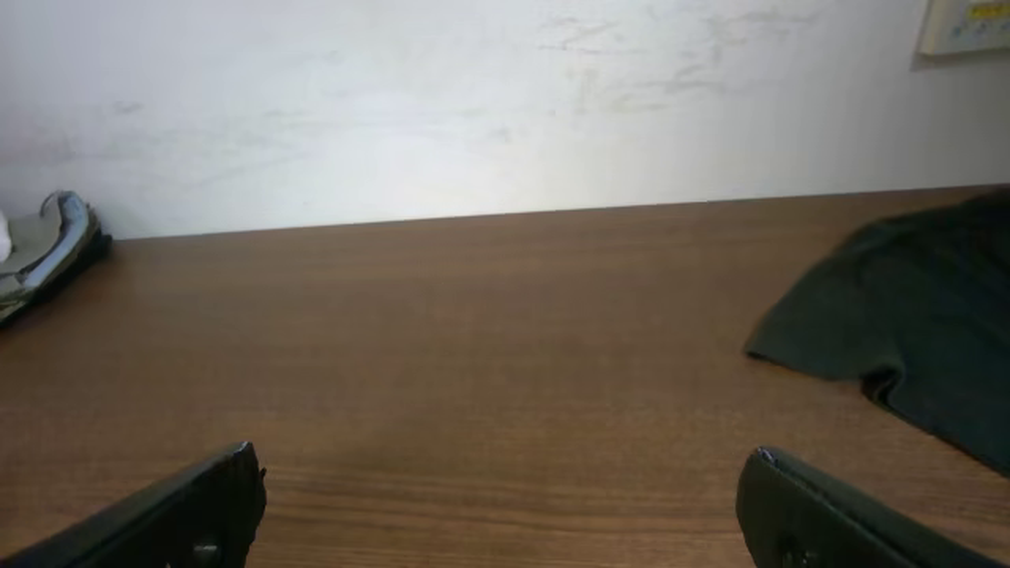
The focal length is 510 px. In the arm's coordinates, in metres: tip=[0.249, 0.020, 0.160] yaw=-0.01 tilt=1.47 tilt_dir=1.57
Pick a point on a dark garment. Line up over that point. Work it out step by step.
Dark garment: pixel (892, 317)
Where the gripper would land: below the picture
Gap right in the picture ≈ 0.269 m
Gap up in the picture ≈ 0.247 m
Picture right, in the arm's axes = (cos(yaw), sin(yaw)) = (cos(-0.01), sin(-0.01)) = (1.000, -0.010)
Picture up, in the arm's axes = (-sin(yaw), cos(yaw)) = (0.010, 1.000)
Move = gap right × picture right + gap up × picture up = 0.269 × (1.000, -0.010) + 0.247 × (0.010, 1.000) = (0.271, 0.244) m
Goal = tip + move = (0.249, 0.020) + (0.271, 0.244) = (0.520, 0.264) m
Distance to move = √(0.271² + 0.244²) = 0.365 m
Already lined up (within 0.02 m)? 0.365 ≥ 0.02, so no
